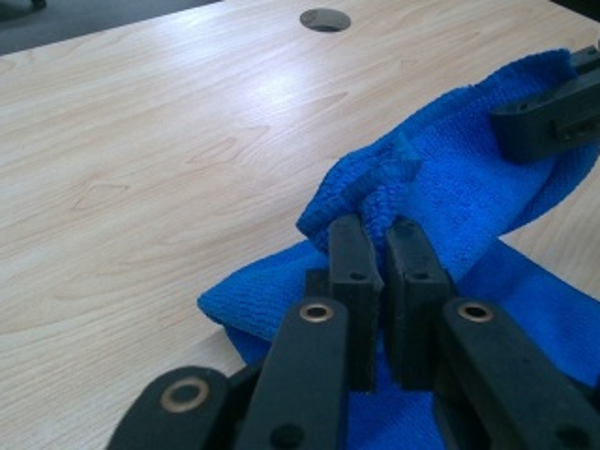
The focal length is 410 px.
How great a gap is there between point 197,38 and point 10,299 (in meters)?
0.255

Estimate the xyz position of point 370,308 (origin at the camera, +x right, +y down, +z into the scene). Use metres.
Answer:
(0.013, 0.016, 0.077)

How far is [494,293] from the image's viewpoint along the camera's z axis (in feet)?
0.641

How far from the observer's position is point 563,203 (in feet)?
0.805

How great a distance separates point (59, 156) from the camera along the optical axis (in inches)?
10.37

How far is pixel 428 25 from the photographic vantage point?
1.269 feet

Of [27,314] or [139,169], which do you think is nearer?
[27,314]

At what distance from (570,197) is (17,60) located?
414 mm

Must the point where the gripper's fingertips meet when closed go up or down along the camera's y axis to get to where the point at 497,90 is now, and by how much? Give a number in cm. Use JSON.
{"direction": "up", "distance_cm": 5.3}

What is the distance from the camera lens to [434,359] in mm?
73

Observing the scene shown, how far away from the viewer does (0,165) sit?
0.843 ft

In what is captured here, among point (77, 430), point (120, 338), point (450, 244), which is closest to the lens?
point (450, 244)

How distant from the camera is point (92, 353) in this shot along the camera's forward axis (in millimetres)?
186

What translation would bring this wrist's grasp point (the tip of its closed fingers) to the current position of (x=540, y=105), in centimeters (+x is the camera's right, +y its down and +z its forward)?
(5.7, -4.5, 0.9)

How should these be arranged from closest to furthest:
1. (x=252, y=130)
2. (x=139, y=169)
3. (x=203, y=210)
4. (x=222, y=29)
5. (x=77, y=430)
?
(x=77, y=430)
(x=203, y=210)
(x=139, y=169)
(x=252, y=130)
(x=222, y=29)

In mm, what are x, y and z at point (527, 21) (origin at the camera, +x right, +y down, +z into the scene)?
(235, -211, 401)

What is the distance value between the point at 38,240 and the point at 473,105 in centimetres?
22.1

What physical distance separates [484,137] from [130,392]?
17.5cm

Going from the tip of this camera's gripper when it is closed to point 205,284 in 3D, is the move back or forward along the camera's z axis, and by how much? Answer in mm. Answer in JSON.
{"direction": "forward", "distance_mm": 95}

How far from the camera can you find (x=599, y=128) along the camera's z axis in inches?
5.00

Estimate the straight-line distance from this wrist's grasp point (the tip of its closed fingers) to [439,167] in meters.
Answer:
0.052

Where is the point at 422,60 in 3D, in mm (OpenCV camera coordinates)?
(107, -143, 346)

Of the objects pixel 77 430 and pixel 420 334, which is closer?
pixel 420 334

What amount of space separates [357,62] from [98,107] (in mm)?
202

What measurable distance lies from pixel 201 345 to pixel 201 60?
0.241 m

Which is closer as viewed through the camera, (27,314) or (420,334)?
(420,334)

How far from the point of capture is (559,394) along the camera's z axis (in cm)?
4.8
